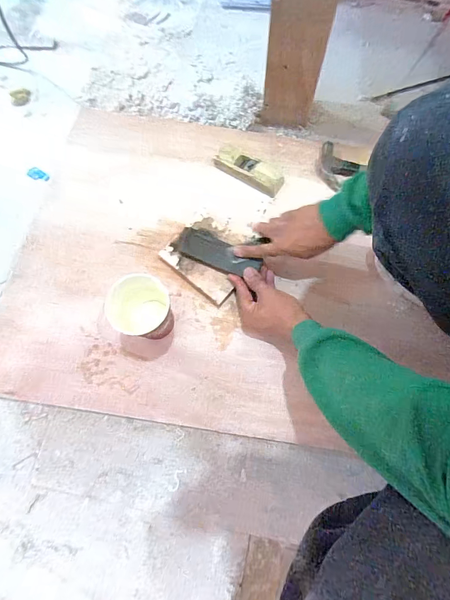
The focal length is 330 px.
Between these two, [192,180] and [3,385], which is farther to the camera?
[192,180]

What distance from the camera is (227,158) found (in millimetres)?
654

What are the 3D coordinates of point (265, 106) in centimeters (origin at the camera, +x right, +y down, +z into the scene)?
(8.8, -41.1, 67.4)

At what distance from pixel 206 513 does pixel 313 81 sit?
80.5 cm

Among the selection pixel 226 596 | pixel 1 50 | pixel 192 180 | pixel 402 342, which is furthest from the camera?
pixel 1 50

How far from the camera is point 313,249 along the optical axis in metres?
0.520

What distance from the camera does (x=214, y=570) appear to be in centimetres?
51.3

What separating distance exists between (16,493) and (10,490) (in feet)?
0.039

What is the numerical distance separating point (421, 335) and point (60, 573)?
2.216ft

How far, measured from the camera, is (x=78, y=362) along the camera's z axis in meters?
0.584

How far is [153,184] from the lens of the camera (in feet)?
2.236

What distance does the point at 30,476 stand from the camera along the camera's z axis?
0.562m

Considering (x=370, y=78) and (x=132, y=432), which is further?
(x=370, y=78)

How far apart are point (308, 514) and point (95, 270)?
54.3cm

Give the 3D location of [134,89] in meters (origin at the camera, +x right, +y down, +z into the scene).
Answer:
(-0.216, -0.507, 0.781)

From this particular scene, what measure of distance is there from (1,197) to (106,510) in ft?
2.086

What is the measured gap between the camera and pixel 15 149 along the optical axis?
73.1cm

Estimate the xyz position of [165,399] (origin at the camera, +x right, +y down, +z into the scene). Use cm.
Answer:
(-9.6, 16.3, 56.4)

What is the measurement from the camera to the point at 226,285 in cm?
59.3

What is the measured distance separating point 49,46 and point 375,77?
842 millimetres

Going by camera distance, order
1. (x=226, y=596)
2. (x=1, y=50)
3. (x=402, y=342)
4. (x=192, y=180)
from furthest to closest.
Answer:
(x=1, y=50) > (x=192, y=180) > (x=402, y=342) > (x=226, y=596)

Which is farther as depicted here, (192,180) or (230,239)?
(192,180)

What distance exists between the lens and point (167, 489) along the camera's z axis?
54.2 cm
